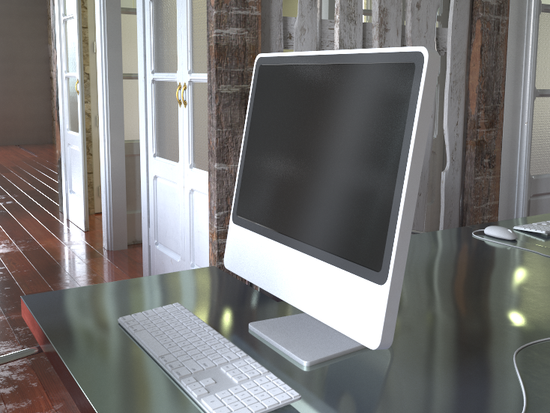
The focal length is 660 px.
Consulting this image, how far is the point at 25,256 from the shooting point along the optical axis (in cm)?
442

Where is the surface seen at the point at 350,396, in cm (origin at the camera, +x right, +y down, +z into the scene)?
(11, 26, 94)

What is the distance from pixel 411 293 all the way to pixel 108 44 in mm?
3457

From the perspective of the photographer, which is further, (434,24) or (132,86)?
(132,86)

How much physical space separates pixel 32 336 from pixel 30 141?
8.95m

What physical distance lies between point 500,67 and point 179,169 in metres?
1.62

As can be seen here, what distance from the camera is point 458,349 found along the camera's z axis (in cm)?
109

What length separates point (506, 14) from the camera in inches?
115

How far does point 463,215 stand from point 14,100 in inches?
384

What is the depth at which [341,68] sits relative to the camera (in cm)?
102

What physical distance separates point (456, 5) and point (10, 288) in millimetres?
2778

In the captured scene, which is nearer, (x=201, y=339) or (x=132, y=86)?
(x=201, y=339)

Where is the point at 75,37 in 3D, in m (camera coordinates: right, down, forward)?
(-1.47, -1.25, 4.94)

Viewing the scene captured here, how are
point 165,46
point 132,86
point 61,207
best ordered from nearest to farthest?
point 165,46 → point 132,86 → point 61,207

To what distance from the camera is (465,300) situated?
1325 millimetres

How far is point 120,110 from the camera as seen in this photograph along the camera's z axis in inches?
174

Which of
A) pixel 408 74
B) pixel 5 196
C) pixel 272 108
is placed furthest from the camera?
pixel 5 196

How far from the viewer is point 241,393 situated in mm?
925

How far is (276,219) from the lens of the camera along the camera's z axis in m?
1.15

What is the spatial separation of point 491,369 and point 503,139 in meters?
2.22

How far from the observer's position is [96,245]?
4.70m

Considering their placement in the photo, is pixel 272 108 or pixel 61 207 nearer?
pixel 272 108

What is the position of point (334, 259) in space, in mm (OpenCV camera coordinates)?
(90, 80, 1001)
